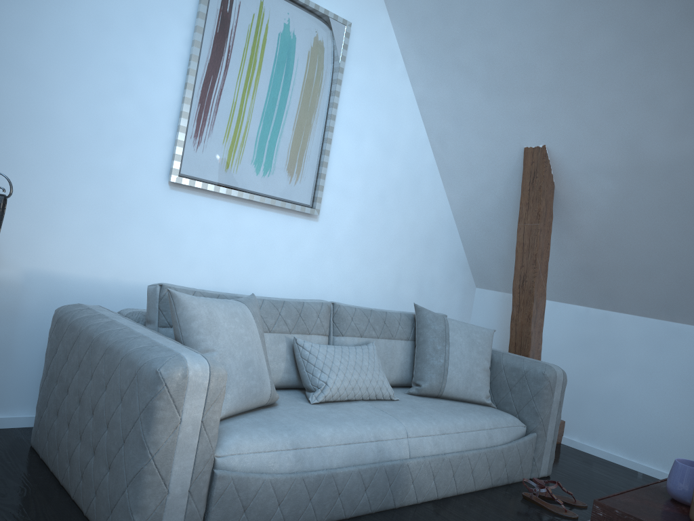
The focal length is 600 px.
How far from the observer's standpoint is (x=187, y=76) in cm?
301

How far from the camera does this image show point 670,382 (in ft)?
12.0

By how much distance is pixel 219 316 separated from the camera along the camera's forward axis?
2.26 metres

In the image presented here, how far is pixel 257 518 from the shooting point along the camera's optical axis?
6.60 ft

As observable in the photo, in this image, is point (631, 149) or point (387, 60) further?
point (387, 60)

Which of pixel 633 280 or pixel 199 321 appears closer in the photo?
pixel 199 321

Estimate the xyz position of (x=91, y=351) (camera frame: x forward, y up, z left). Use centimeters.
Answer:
(211, -32, 90)

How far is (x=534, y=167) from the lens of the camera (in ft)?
12.1

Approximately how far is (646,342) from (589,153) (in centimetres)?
129

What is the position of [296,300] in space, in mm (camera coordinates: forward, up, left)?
(2932, -193, 246)

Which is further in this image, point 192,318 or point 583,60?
point 583,60

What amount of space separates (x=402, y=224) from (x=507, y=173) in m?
0.78

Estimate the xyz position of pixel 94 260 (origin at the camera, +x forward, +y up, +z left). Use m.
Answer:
(2.84, 0.00, 1.19)

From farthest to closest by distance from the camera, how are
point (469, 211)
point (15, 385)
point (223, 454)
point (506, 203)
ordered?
point (469, 211) → point (506, 203) → point (15, 385) → point (223, 454)

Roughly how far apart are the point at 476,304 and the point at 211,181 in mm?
2516

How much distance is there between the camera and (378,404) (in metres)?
2.81

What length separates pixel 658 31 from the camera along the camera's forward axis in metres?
2.84

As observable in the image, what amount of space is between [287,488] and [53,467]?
900 millimetres

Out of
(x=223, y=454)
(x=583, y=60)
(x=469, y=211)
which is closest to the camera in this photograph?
(x=223, y=454)

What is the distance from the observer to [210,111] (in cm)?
310

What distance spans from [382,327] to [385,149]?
1.34m

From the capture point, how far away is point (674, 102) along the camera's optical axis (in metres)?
2.97

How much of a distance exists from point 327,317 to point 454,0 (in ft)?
6.54
